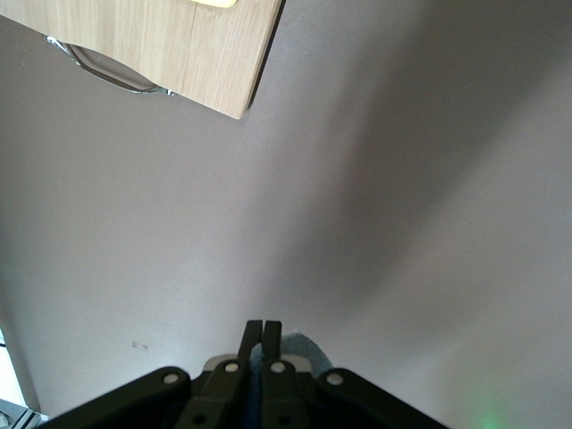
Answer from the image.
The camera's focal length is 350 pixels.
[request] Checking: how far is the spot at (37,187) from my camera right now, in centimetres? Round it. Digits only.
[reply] 41
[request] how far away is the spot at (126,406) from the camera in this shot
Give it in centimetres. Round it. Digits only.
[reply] 10
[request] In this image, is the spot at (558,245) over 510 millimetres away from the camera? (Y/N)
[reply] N
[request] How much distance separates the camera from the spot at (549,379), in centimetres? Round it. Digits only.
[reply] 43
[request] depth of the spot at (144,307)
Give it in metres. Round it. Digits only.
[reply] 0.52
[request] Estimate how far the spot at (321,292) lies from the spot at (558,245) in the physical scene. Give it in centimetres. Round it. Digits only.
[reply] 24
